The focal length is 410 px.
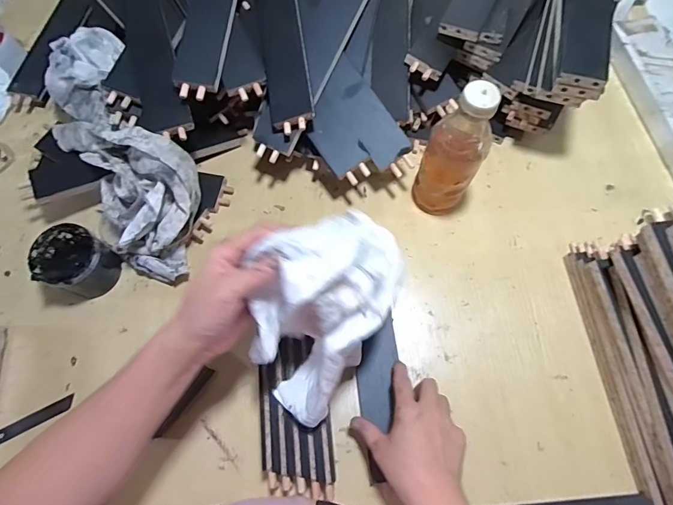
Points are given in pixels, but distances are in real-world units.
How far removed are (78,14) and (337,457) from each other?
31.66 inches

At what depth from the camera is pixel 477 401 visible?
0.513 meters

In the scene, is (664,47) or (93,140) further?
(664,47)

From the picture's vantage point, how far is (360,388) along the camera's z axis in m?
0.515

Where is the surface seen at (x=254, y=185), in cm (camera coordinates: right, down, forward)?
(-12.3, -10.0, 62.1)

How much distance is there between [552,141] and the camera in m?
0.645

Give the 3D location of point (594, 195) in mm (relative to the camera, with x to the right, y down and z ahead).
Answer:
(382, -85, 611)

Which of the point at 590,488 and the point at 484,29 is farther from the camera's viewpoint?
the point at 484,29

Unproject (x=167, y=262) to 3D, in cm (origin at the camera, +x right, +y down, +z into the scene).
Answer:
(-22.9, 1.3, 55.9)

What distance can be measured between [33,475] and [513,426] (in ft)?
1.589

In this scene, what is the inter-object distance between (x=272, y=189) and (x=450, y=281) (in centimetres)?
29.1

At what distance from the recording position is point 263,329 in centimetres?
36.6

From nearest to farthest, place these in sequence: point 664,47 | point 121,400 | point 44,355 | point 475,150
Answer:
point 121,400
point 475,150
point 44,355
point 664,47

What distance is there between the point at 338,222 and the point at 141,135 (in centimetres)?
31.1

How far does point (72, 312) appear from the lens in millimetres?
552

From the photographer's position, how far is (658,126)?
62.6 cm

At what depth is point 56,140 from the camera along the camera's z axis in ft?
1.952

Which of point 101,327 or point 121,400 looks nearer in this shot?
point 121,400

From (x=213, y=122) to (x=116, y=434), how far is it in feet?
1.459

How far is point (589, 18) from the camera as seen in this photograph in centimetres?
48.4

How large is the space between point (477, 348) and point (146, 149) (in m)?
0.484

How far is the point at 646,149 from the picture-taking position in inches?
25.08

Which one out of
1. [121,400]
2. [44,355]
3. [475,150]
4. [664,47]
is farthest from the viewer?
[664,47]
